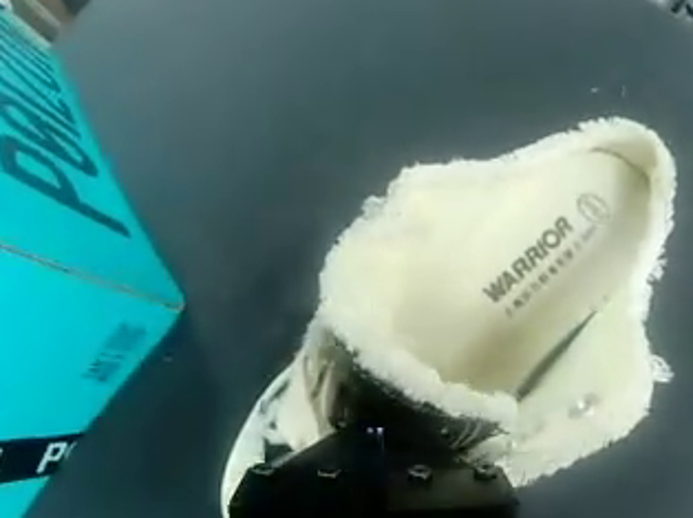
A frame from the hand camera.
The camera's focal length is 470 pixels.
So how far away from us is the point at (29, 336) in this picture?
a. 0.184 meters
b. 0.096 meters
a. 0.184 meters
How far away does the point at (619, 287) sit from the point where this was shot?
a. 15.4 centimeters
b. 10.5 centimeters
a. 15.4 centimeters
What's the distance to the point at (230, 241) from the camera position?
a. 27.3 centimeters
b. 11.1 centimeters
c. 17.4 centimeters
a. 27.3 centimeters
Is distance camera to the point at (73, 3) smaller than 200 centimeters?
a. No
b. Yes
b. Yes
